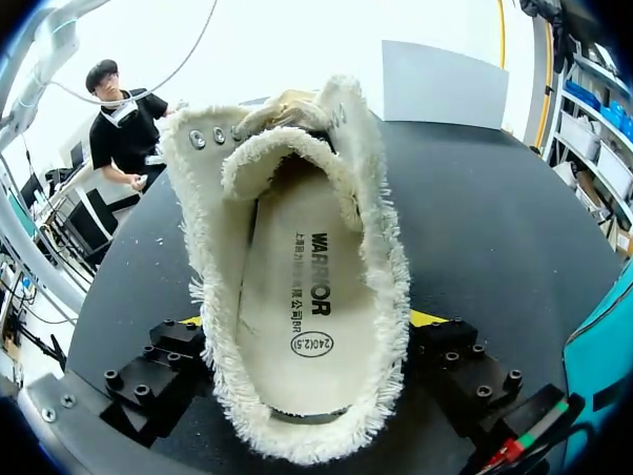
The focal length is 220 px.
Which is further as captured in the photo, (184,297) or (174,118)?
(184,297)

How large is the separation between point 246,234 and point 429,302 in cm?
10.9

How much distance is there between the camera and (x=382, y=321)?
65 mm

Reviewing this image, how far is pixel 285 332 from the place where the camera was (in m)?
0.087

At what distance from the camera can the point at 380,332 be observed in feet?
0.211

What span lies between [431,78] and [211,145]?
354 mm

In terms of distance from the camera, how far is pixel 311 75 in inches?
33.28

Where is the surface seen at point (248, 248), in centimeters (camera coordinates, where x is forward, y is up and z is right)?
(11.2, -0.6, -3.5)

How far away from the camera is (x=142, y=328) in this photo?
111 mm

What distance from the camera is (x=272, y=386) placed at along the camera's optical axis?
0.069 meters

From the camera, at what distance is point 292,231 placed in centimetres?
11.8

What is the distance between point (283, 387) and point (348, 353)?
0.028m

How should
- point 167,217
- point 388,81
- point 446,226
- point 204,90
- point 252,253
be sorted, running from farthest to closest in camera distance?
point 204,90 → point 388,81 → point 167,217 → point 446,226 → point 252,253

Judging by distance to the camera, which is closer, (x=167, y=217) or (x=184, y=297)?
(x=184, y=297)

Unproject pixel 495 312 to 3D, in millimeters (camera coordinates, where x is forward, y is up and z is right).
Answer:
(98, -47, 110)

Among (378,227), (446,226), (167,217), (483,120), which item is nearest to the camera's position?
(378,227)

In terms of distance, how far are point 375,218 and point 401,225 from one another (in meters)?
0.096

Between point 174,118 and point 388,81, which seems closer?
point 174,118

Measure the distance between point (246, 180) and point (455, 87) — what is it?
1.278 feet

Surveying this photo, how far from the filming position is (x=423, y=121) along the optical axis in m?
0.312

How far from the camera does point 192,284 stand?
0.443 feet

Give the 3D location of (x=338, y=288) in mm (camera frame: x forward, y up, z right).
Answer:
(97, -23, 10)

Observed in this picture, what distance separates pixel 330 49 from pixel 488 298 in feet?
3.514
